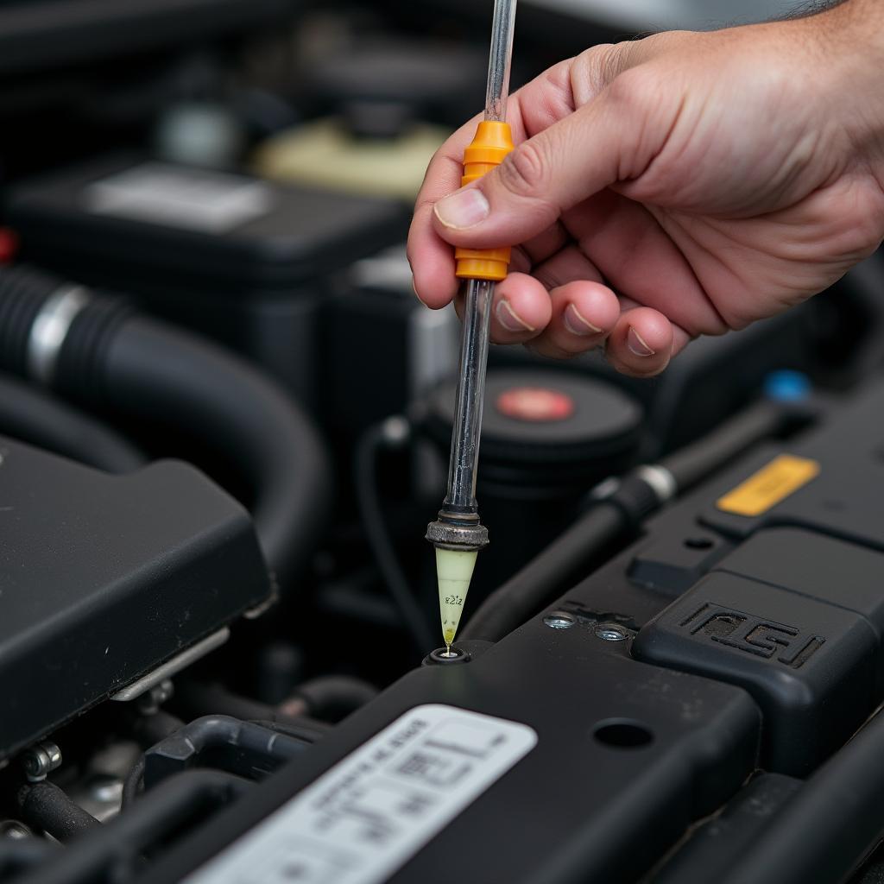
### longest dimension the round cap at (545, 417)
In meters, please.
0.075 m

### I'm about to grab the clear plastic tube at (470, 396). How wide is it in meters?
0.007 m

